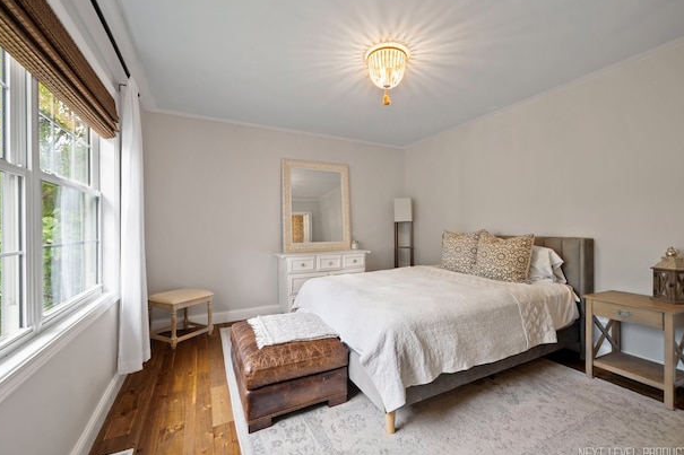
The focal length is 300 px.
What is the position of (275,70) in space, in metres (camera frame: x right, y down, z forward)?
(-0.55, -1.29, 2.46)

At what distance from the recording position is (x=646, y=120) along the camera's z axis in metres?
2.25

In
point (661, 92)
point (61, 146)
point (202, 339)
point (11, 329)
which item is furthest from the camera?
point (202, 339)

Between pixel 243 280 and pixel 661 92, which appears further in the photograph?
pixel 243 280

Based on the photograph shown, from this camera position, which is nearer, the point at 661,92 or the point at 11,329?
the point at 11,329

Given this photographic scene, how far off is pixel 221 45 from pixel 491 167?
298 cm

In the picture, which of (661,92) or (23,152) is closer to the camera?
(23,152)

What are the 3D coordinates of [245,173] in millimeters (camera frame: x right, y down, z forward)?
(-1198, -679, 3748)

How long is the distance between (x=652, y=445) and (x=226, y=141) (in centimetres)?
431

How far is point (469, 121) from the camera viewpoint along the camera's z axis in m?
3.66

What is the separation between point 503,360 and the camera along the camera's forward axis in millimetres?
2085

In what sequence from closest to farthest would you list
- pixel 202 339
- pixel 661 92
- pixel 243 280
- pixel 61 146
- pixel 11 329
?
pixel 11 329
pixel 61 146
pixel 661 92
pixel 202 339
pixel 243 280

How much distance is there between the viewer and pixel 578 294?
2542 mm

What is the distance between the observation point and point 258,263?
3815 mm

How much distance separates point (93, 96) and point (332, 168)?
2867 mm

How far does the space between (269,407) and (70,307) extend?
1.22 metres

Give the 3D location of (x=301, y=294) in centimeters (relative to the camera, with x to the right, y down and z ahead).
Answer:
(-39, 64, 285)

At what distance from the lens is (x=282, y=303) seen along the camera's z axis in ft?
12.4

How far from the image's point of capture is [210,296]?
3.14m

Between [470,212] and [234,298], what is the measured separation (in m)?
3.13

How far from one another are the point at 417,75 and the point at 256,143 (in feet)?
7.11

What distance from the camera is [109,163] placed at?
2247 millimetres

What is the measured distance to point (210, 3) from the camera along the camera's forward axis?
5.70ft
